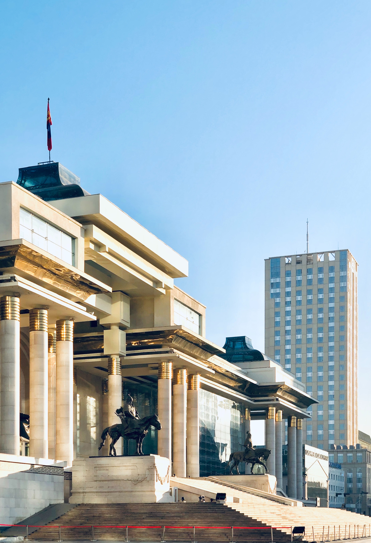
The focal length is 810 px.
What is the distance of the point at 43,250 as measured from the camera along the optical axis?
4547cm

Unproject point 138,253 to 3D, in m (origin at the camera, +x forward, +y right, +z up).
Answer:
(61.59, -3.56, 1.41)

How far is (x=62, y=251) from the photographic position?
50.0 m

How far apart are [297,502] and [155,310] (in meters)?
19.2

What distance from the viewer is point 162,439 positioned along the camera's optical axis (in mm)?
64750

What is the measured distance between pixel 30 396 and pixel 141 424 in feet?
23.1

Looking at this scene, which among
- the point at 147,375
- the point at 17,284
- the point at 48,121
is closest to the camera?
the point at 17,284

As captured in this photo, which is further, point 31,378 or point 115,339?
point 115,339

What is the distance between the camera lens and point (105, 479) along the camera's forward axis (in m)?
48.0

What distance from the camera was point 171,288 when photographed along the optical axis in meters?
65.7

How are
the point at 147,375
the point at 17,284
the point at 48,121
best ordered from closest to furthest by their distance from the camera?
the point at 17,284
the point at 48,121
the point at 147,375

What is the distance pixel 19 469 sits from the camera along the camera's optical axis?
1683 inches

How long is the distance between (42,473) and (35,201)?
15.6 m

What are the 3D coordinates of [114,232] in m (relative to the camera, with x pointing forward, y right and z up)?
(57.12, -4.97, 2.75)

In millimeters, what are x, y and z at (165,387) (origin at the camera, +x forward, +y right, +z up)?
(65562, -1608, -9361)

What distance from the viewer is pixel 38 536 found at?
4109 centimetres

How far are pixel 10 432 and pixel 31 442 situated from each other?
3077 millimetres

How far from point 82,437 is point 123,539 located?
25128 mm

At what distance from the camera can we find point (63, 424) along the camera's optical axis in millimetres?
49844

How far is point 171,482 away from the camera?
55.1 m

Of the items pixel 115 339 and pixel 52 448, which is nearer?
pixel 52 448

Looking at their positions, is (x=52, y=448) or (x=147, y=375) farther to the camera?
(x=147, y=375)

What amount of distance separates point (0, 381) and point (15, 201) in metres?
9.99
